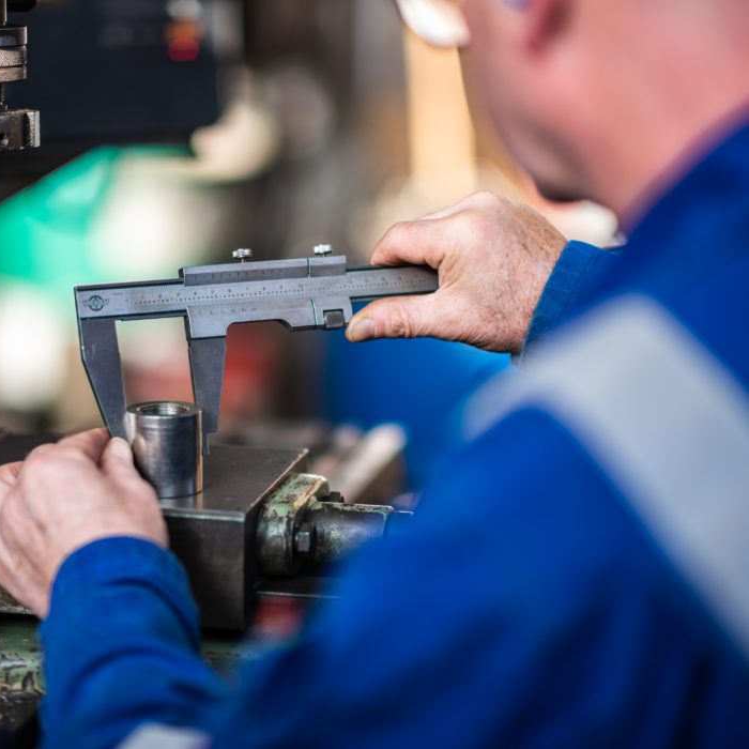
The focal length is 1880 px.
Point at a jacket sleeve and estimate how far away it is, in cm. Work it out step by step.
Location: (566, 287)
Endpoints: (521, 356), (596, 247)
Span in pixels = sqrt((596 - 521)**2 + (356 - 247)**2) = 132 px
Physical span ~ 8.5 cm
Distance from the camera = focal length * physical span / span in pixels = 1880 * 8.5 / 132 = 121.1 cm
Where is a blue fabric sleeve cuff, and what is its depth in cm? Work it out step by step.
Location: (121, 572)
Endpoints: (56, 577), (187, 580)
Span in pixels = sqrt((187 - 56)**2 + (580 - 577)**2) = 131 px
Physical span ~ 6.7 cm
Distance from the camera = focal length * physical span / span in pixels = 1880 * 6.7 / 131 = 96.2 cm
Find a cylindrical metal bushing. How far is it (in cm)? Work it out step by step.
Location: (167, 445)
Endpoints: (153, 401), (184, 495)
Span in pixels = sqrt((184 - 153)**2 + (495 - 401)**2) = 99 px
Physical span ~ 5.7 cm
Distance from the camera = focal length * physical span / span in pixels = 1880 * 5.7 / 99 = 108.2 cm
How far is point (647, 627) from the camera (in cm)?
76.9
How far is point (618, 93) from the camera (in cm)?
83.2
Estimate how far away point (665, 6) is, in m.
0.809
